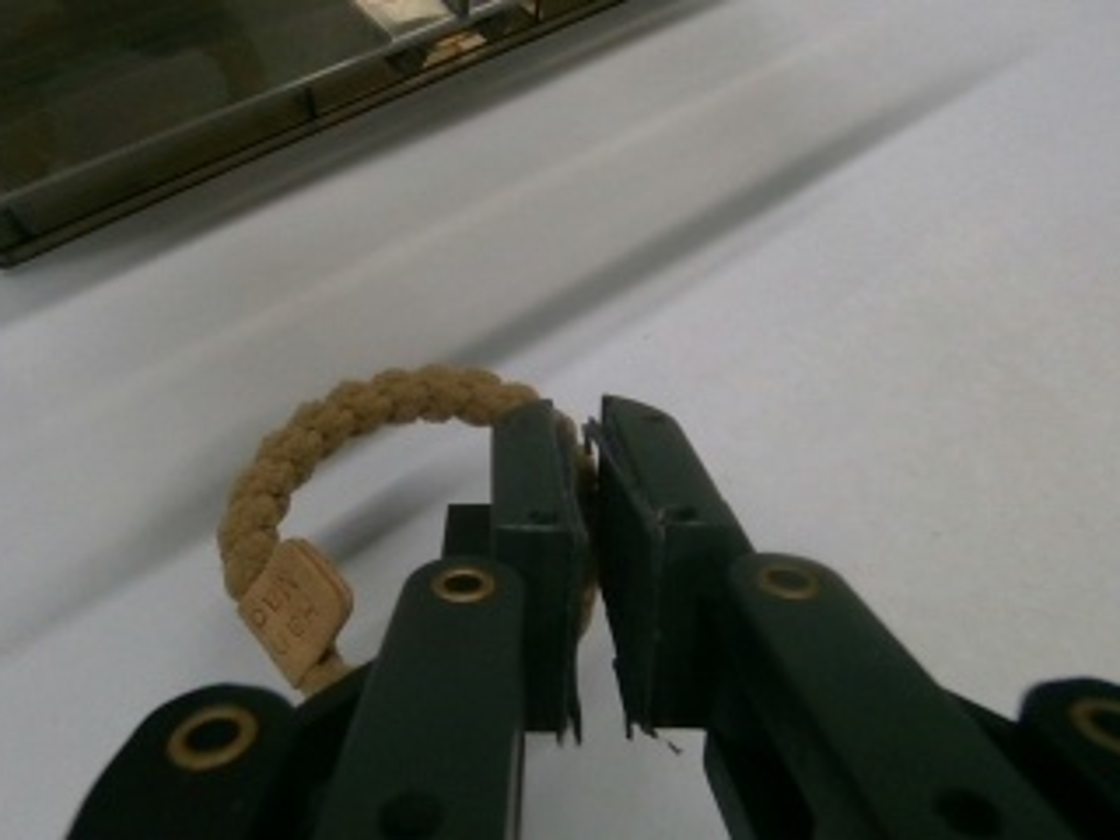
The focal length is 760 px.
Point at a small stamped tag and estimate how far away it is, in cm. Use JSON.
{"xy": [295, 610], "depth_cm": 9.1}
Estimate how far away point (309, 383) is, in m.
0.161
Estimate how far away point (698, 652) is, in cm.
7.8
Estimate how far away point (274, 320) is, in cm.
16.8
